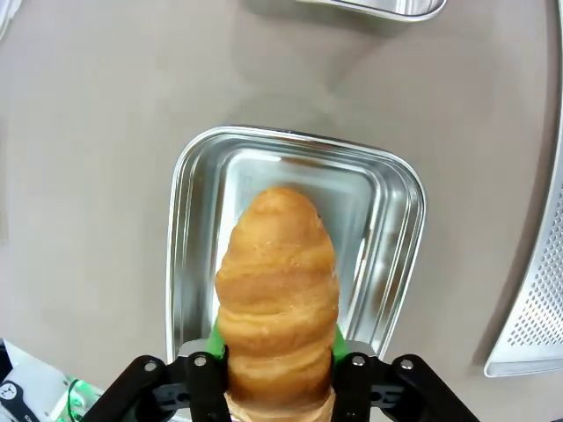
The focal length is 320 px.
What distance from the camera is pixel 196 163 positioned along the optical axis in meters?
0.16

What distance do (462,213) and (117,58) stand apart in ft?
0.88

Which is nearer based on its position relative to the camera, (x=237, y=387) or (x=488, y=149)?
(x=237, y=387)

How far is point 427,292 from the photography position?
21.9 cm

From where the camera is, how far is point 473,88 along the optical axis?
0.581ft

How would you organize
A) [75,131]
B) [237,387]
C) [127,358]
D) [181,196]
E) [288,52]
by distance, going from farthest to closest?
[127,358] > [75,131] > [288,52] > [181,196] > [237,387]

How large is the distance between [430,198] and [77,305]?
0.31m

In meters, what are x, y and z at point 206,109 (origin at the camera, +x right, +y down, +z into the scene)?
(-0.049, -0.070, 0.194)

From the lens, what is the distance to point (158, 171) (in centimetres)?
20.8

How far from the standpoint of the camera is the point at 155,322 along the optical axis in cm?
24.2

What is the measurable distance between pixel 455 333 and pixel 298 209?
212 mm

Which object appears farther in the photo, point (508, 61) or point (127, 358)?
point (127, 358)

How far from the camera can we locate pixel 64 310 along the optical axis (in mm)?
251

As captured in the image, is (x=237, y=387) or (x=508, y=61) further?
(x=508, y=61)

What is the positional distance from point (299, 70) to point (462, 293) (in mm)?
201

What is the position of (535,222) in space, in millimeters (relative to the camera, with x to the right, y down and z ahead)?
(201, 4, 197)

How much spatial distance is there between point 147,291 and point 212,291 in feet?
0.20

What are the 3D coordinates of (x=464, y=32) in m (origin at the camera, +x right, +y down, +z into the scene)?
(0.124, -0.126, 0.167)

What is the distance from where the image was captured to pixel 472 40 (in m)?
0.17

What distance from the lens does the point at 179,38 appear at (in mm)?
182

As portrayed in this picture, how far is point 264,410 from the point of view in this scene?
3.89 inches

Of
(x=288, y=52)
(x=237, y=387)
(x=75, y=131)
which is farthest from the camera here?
(x=75, y=131)

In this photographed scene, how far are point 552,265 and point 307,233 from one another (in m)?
0.25
